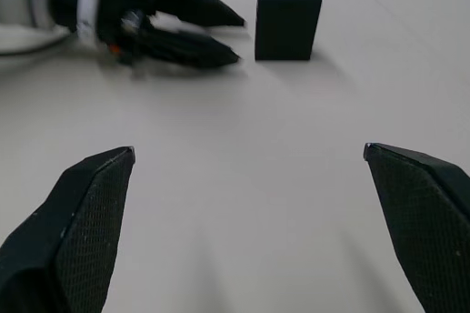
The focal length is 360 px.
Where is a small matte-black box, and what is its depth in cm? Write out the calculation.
Pixel: (288, 11)
Opposite edges: (256, 23), (316, 23)
Apparent size = 316 − 256 = 60 px
Real size ≈ 4.4 cm
Depth = focal length × real size ÷ apparent size = 360 × 4.4 ÷ 60 = 26.4 cm
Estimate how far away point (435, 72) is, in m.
0.279
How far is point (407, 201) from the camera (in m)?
0.081
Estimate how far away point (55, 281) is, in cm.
5.7
